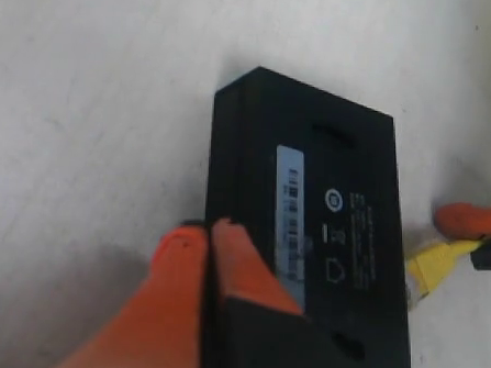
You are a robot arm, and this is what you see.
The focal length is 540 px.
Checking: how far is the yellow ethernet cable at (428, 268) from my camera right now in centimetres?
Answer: 17.2 cm
